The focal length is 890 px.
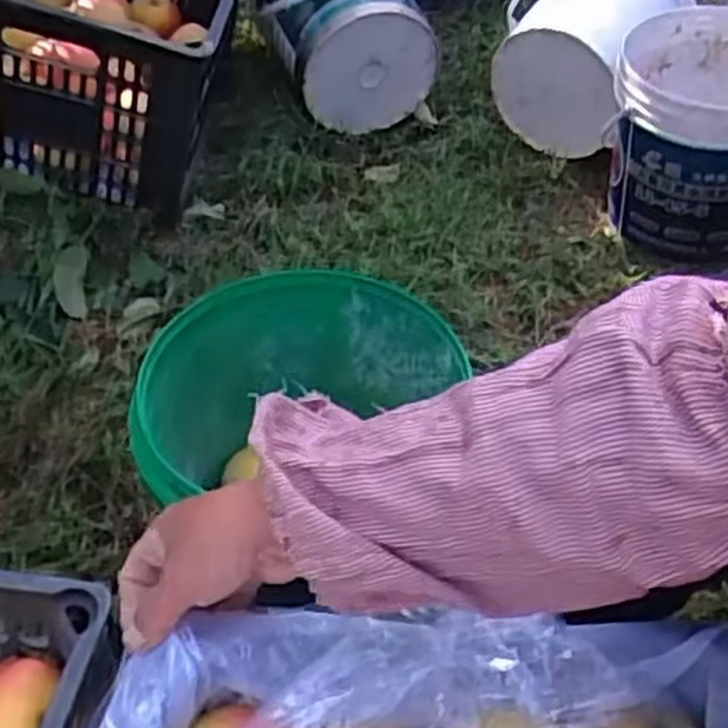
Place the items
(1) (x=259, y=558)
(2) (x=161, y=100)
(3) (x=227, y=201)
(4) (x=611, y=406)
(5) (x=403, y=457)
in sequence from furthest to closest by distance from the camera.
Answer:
(3) (x=227, y=201)
(2) (x=161, y=100)
(1) (x=259, y=558)
(5) (x=403, y=457)
(4) (x=611, y=406)

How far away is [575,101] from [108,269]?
0.645 m

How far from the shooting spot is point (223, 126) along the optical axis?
1283 millimetres

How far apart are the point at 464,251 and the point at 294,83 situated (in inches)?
13.55

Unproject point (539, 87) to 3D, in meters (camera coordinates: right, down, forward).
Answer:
(0.239, -0.378, 1.182)

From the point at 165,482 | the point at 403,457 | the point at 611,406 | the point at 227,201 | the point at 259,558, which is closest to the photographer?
the point at 611,406

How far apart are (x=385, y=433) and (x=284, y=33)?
3.012 ft

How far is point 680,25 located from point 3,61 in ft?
2.632

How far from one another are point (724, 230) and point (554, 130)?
28.2cm

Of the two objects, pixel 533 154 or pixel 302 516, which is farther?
pixel 533 154

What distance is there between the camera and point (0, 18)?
95.6 centimetres

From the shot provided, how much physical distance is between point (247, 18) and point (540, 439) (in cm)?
113.9

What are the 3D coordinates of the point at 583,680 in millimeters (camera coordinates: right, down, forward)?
(126, 181, 508)

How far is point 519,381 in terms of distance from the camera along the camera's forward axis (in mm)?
388

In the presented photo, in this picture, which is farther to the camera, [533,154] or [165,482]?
[533,154]

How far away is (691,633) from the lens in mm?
516

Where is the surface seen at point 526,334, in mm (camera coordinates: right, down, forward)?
(200, -37, 1078)

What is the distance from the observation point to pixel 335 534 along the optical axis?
1.385ft

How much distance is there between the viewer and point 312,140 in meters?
1.199

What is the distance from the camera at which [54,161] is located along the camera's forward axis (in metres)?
1.075

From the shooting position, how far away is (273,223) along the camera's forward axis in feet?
3.664

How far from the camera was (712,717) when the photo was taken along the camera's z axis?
0.533 metres
